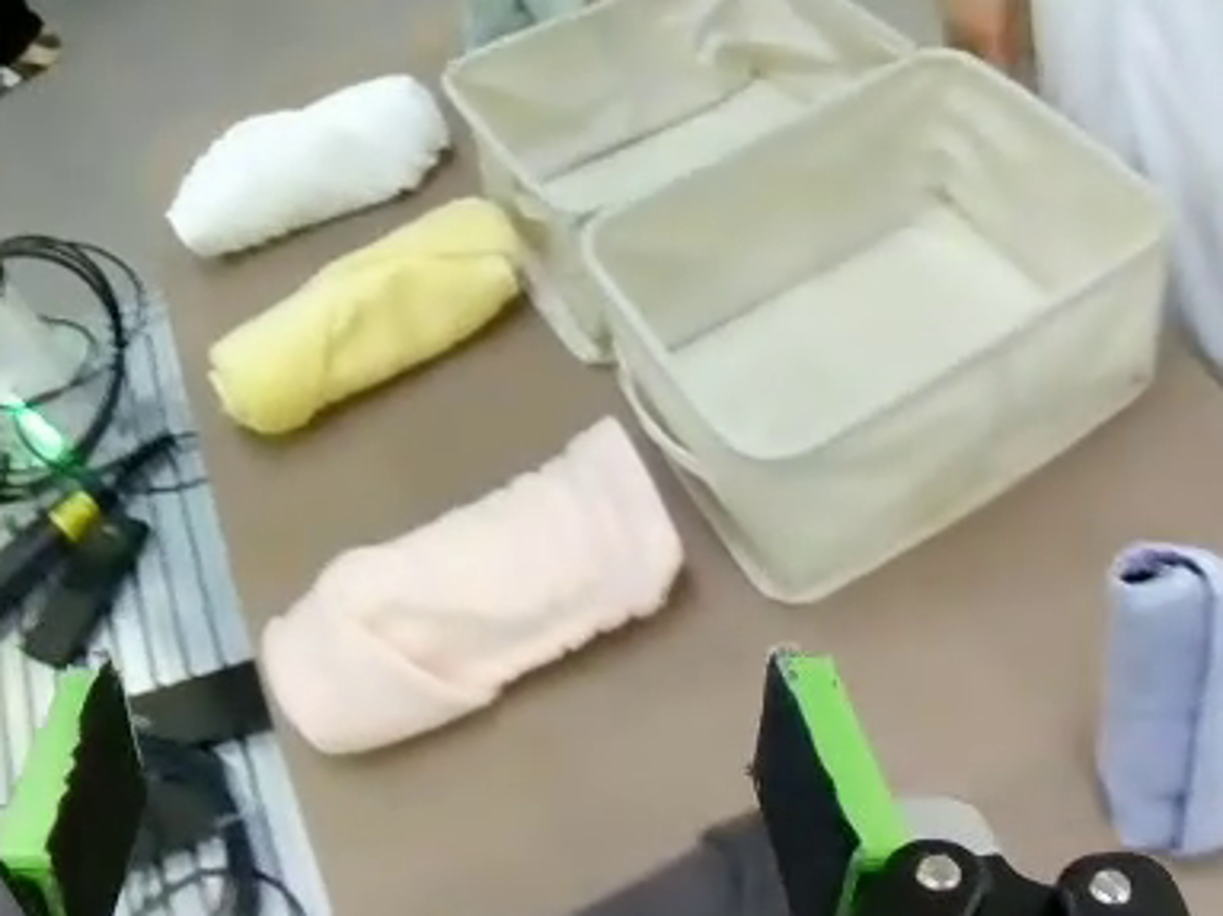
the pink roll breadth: 0.10 m
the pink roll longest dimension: 0.24 m
